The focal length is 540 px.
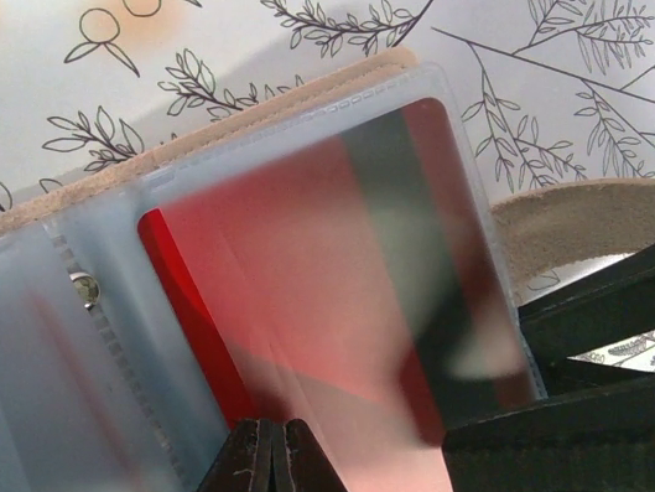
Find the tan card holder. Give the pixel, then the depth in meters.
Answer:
(271, 130), 0.095 meters

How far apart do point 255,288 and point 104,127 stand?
0.04m

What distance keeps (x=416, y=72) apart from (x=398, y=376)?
6.3 centimetres

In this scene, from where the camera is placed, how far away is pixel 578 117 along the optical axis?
144 millimetres

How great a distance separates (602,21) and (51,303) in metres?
0.15

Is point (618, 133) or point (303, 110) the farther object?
point (618, 133)

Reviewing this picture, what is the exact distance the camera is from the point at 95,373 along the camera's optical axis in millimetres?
81

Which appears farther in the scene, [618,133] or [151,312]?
[618,133]

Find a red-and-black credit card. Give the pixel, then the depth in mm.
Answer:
(318, 268), 96 mm

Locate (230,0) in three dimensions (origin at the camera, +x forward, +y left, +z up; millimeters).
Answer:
(96, 18, 44)

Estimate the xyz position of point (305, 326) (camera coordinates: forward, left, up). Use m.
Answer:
(0.096, 0.004, -0.014)

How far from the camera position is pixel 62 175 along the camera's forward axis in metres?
0.08

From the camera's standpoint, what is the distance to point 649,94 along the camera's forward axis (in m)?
0.16

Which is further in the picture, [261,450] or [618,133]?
[618,133]

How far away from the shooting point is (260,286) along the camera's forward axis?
92 millimetres

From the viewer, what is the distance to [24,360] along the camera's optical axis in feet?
0.25

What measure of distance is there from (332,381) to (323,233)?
0.089 ft

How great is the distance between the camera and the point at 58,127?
0.266 feet

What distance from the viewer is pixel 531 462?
0.08 meters
